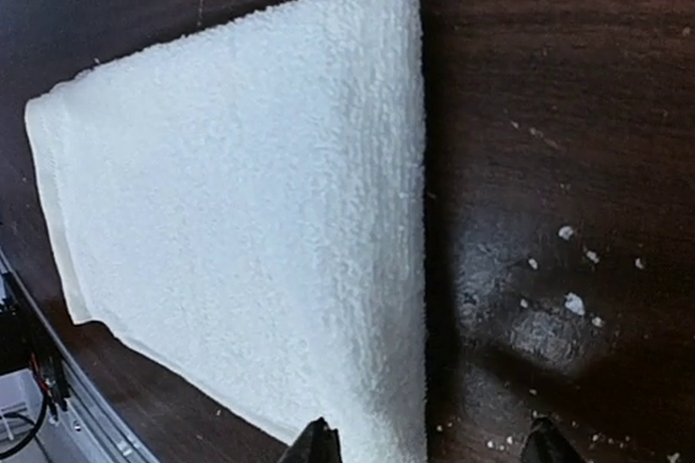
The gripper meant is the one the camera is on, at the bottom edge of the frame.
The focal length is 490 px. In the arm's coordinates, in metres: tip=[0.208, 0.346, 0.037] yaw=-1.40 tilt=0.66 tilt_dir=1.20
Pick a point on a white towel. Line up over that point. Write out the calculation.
White towel: at (231, 169)
Where the gripper would land: (483, 395)
Offset right in the picture: about -0.070 m
Offset up in the picture: about 0.055 m
Picture right, in the arm's axes = (cos(yaw), sin(yaw)) = (cos(-1.40), sin(-1.40)) = (0.170, -0.985)
Picture up, in the arm's axes = (-sin(yaw), cos(yaw)) = (0.985, 0.170)
Move = offset right * picture right + offset up * picture up = -0.070 * (0.170, -0.985) + 0.055 * (0.985, 0.170) = (0.042, 0.078) m
New position = tip + move = (0.208, 0.346) + (0.042, 0.078) = (0.250, 0.424) m
Distance to move = sqrt(0.042^2 + 0.078^2) = 0.089 m
Lined up before moving (within 0.02 m)? 0.089 >= 0.02, so no
